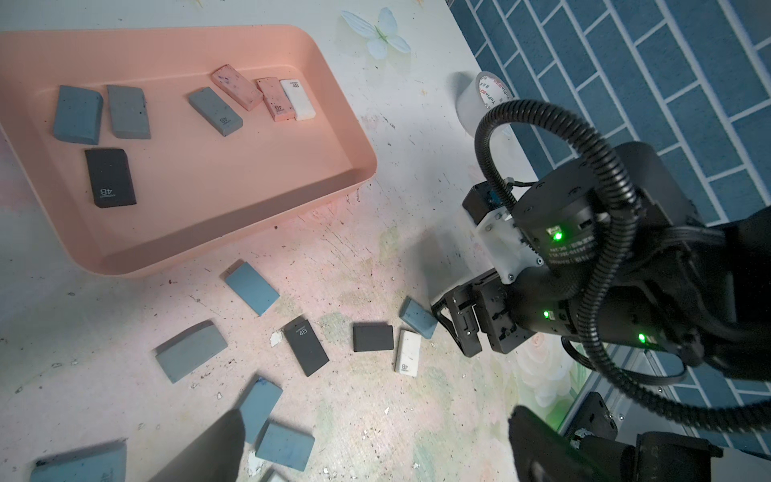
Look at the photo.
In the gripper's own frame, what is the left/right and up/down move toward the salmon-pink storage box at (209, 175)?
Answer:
Left 6.5 in, then up 1.4 in.
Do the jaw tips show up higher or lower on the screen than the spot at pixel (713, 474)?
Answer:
Higher.
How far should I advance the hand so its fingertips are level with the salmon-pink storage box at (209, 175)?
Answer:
8.2 in.
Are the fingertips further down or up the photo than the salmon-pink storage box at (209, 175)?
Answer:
Down.
